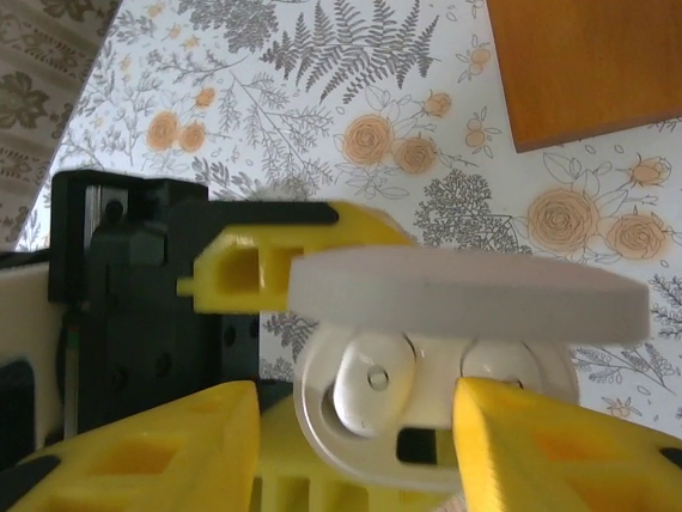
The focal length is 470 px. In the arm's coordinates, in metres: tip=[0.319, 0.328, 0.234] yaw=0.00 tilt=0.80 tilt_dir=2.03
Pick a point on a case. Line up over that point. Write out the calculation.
Case: at (430, 410)
Where the gripper would land: (361, 401)
Offset right in the image ≈ 0.013 m
Offset up in the image ≈ -0.002 m
Image right, in the arm's axes = (cos(yaw), sin(yaw)) = (cos(0.00), sin(0.00)) = (1.000, 0.000)
Image up, in the arm's axes = (-sin(yaw), cos(yaw)) = (0.000, 1.000)
Move = offset right * image right + offset up * image up = 0.013 * (1.000, 0.000) + (-0.002) * (0.000, 1.000) = (0.013, -0.002) m
New position = tip + move = (0.319, 0.328) + (0.013, -0.002) = (0.332, 0.326) m
Length of the move = sqrt(0.013^2 + (-0.002)^2) = 0.013 m
Already lined up (within 0.02 m)? 0.013 < 0.02, so yes
